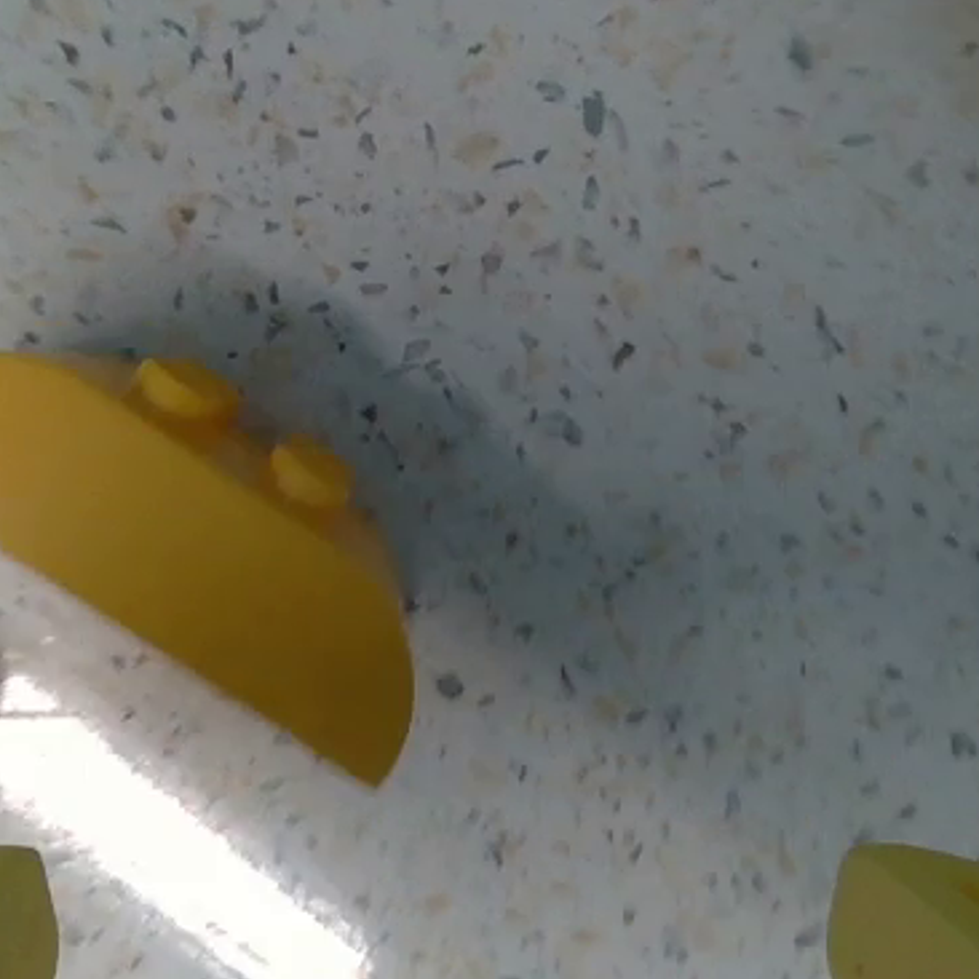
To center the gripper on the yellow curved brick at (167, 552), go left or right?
Left
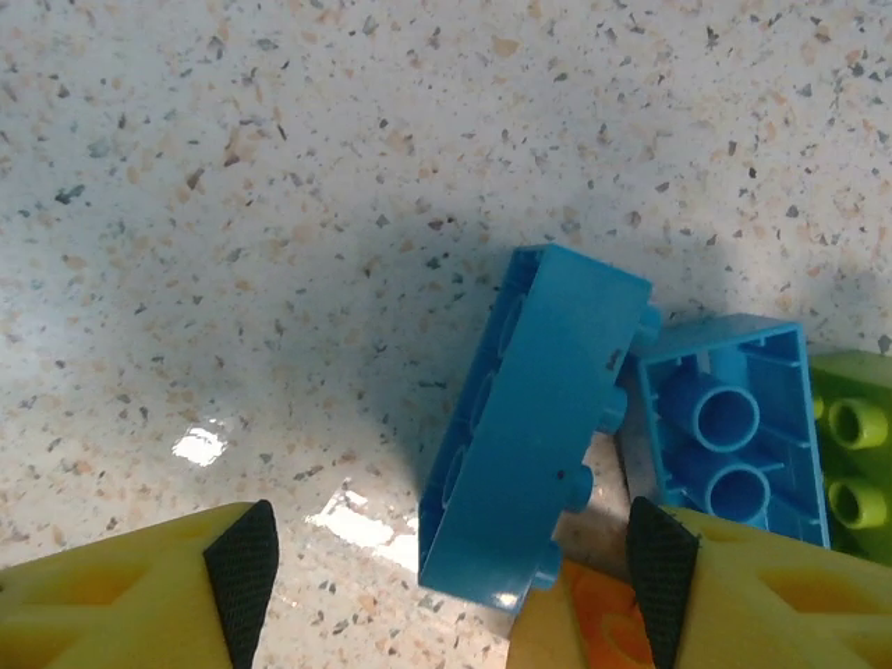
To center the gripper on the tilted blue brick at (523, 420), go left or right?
Right
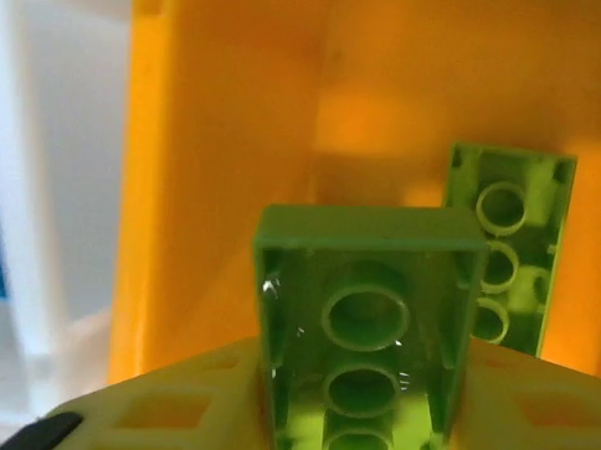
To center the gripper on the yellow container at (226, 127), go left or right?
Left
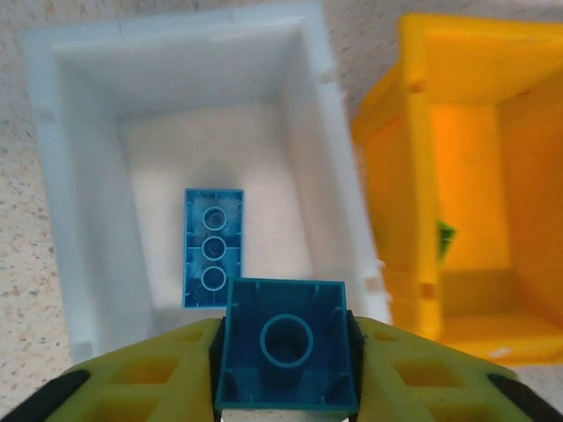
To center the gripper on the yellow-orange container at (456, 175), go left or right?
Right
